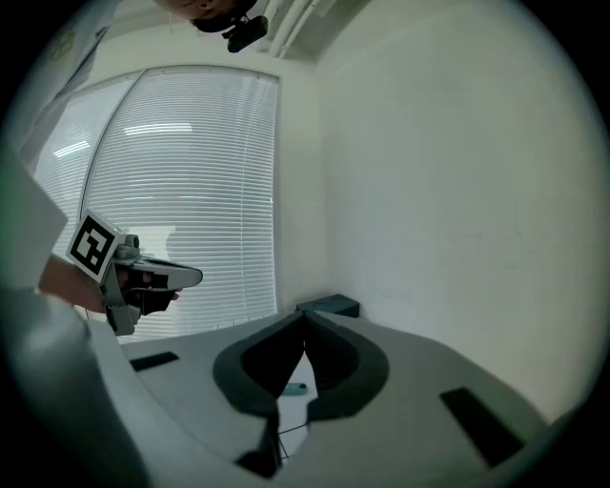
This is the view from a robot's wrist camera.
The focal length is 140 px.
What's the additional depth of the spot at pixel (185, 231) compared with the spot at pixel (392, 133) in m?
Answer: about 0.143 meters
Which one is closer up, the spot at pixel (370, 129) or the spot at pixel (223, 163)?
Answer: the spot at pixel (370, 129)
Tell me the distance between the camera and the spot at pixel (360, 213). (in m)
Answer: about 0.554 meters
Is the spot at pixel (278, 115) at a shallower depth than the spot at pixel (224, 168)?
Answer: no
